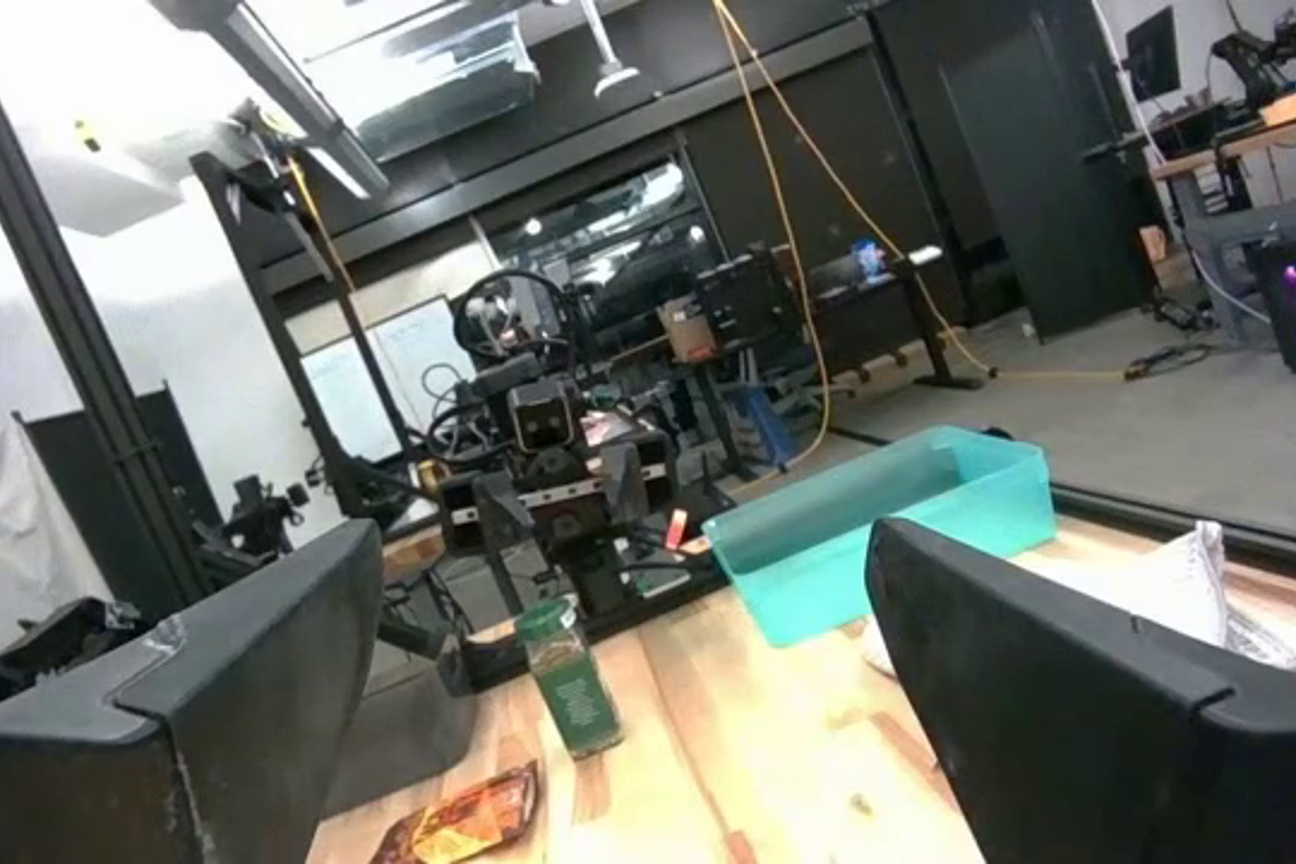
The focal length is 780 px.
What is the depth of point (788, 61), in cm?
459.6
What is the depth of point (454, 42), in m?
3.949
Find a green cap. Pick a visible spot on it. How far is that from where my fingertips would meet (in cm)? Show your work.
Where the fingertips would meet: pixel (648, 560), depth ≈ 10.9 cm
Green cap: pixel (550, 615), depth ≈ 55.7 cm
Ahead = object depth − fingertip depth = 55.7 − 10.9 = 44.8 cm
Right of the fingertips ≈ -2.6 cm
Down from the fingertips ≈ 11.6 cm
Total distance = √(ahead² + right² + down²) = √(44.8² + (-2.6)² + 11.6²) = 46.4 cm
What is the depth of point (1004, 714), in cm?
7.9
